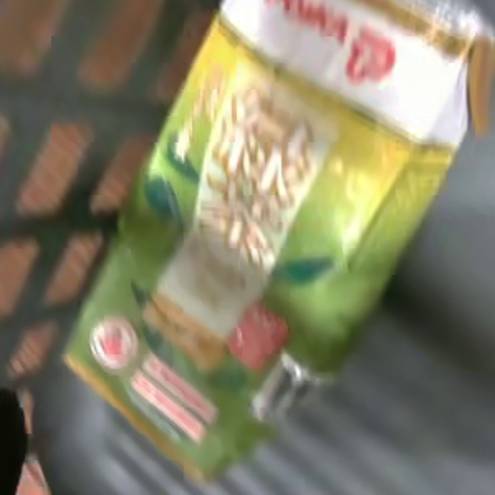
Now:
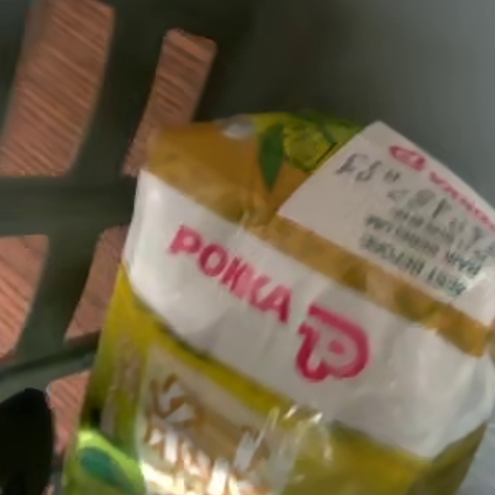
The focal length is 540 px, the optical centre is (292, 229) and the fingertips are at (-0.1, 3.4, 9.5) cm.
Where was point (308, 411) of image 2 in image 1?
[348, 103]
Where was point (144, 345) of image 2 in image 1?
[231, 70]
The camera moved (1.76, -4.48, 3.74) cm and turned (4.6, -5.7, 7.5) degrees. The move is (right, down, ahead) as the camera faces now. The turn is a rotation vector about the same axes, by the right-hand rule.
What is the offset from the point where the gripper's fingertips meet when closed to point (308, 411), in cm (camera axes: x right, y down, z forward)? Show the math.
In image 1: (348, 103)
Lens distortion: small
Corrected for the turn = (348, 103) rotated by (-4.6, 5.7, -7.5) degrees = (387, 137)
Parallax in y = 137 - 411 = -274 px
Pixels from centre = 137 - 229 = -92 px
Depth = (focal length × move down - pixels from centre × move ahead) / parallax = (540 × (-4.48) - (-92) × 3.74) / (-274) = (-2419.2 - (-344.08)) / (-274) = -2075.12 / (-274) = 7.6 cm
Right of the camera = (x - centre x) × depth / focal length = (308 - 292) × 7.6 / 540 = 0.2 cm
Down from the camera = (y - centre y) × depth / focal length = (411 - 229) × 7.6 / 540 = 2.6 cm
Offset = (right, down, depth) - fingertips = (0.2, 2.6, 7.6) - (-0.1, 3.4, 9.5) = (0.3, -0.8, -1.9) cm
Between the fingers? maybe
